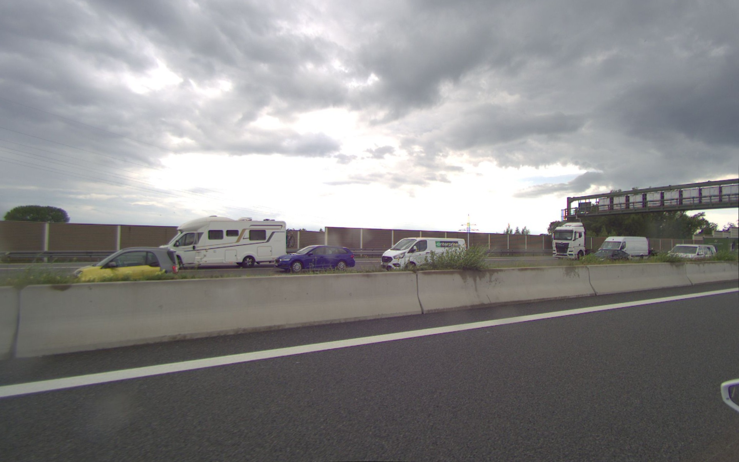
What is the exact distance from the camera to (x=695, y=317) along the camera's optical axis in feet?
24.1

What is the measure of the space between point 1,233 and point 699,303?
140ft

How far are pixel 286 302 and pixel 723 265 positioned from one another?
18.6 metres

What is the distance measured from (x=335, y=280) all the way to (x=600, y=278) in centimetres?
850

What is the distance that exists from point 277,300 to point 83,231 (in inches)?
1421

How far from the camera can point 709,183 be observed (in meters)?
41.8

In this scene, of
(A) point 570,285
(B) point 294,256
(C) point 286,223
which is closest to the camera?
(A) point 570,285

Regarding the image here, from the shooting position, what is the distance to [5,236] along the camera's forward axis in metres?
30.2

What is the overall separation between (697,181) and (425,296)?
164 feet

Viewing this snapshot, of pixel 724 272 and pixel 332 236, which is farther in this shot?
pixel 332 236

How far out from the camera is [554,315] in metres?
7.35

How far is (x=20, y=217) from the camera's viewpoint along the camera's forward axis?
30838mm

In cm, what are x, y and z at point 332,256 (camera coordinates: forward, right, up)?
(2168, -227, -123)

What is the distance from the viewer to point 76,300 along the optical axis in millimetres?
4842

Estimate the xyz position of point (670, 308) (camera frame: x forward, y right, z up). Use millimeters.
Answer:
(8193, 6452, -1545)

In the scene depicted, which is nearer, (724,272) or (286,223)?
(724,272)

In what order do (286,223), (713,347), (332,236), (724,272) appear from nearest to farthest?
(713,347), (724,272), (286,223), (332,236)

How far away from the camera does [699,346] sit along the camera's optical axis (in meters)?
5.37

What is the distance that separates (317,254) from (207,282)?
15.6m

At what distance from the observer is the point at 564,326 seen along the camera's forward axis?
642 centimetres

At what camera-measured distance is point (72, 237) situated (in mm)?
32776

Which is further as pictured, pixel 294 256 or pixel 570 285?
pixel 294 256

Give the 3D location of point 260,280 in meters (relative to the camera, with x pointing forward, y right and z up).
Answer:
(6.09, -1.79, -0.73)
